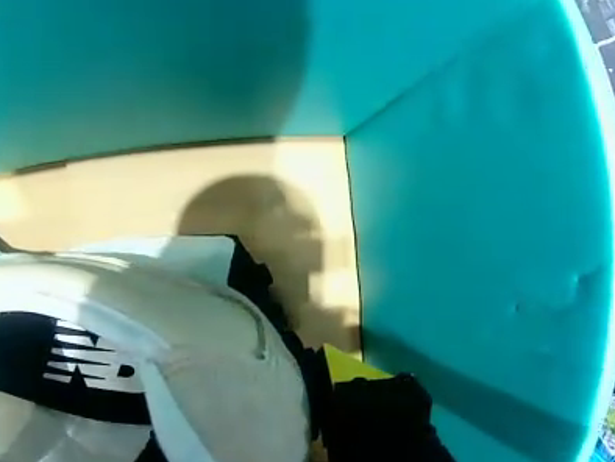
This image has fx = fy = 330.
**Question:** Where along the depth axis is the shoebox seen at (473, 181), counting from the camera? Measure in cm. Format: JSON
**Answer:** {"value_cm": 8.4}

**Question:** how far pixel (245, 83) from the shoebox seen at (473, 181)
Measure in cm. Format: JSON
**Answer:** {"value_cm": 7.4}

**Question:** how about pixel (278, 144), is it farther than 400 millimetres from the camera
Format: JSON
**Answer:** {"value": false}

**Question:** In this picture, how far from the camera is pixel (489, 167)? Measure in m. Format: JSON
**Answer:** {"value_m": 0.077}

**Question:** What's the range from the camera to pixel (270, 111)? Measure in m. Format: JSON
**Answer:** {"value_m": 0.122}

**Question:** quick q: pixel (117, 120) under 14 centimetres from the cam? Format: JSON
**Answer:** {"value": true}

